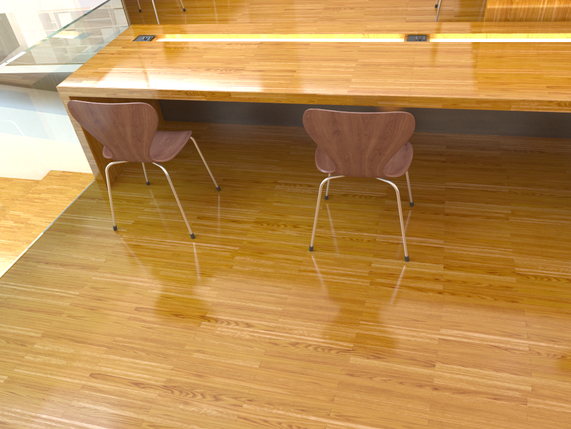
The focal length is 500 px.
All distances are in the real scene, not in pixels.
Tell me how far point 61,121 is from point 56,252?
2.12 ft

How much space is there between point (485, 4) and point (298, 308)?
2.41m

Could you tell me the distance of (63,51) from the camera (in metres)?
2.43

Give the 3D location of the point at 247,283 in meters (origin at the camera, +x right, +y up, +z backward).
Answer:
(-0.16, -0.29, -2.10)

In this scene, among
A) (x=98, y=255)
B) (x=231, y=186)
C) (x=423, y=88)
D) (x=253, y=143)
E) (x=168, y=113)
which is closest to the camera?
(x=423, y=88)

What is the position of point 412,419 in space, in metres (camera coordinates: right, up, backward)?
(0.40, -0.65, -1.59)

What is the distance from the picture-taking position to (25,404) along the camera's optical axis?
1.77 meters

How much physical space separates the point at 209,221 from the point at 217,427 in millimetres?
1038

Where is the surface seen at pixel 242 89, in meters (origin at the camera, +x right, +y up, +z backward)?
(-0.18, 0.52, -2.11)

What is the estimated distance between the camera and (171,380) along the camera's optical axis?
70.2 inches

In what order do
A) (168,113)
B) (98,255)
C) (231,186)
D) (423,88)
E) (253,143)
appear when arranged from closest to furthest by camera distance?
(423,88) < (98,255) < (231,186) < (253,143) < (168,113)

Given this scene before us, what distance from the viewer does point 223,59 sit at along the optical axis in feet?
7.78

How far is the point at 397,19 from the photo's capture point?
3.15 metres

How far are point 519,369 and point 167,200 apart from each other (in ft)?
5.75

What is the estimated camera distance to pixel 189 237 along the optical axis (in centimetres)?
235

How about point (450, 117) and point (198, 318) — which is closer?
point (198, 318)

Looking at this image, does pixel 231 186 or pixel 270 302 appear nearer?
pixel 270 302

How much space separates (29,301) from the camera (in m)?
2.14

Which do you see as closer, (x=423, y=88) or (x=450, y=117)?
(x=423, y=88)

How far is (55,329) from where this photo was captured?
79.1 inches

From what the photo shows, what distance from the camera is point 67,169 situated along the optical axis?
257 cm

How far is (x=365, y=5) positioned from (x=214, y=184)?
5.64ft

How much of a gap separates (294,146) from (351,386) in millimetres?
1506
